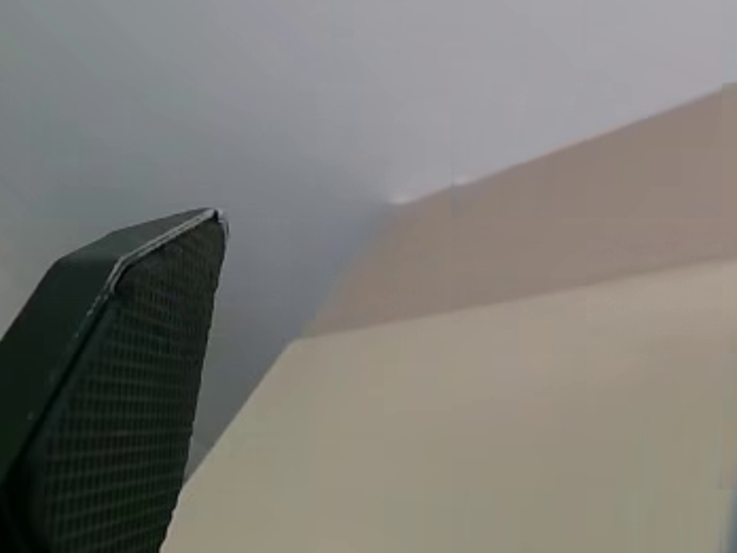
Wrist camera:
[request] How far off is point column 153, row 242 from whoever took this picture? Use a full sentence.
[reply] The distance from the camera to point column 153, row 242 is 0.083 m.
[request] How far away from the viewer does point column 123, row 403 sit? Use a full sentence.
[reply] The distance from the camera to point column 123, row 403 is 0.075 m.
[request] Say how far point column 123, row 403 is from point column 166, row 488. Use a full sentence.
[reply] The straight-line distance between point column 123, row 403 and point column 166, row 488 is 0.014 m.
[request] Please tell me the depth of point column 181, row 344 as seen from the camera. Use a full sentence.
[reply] The range from the camera to point column 181, row 344 is 0.089 m.
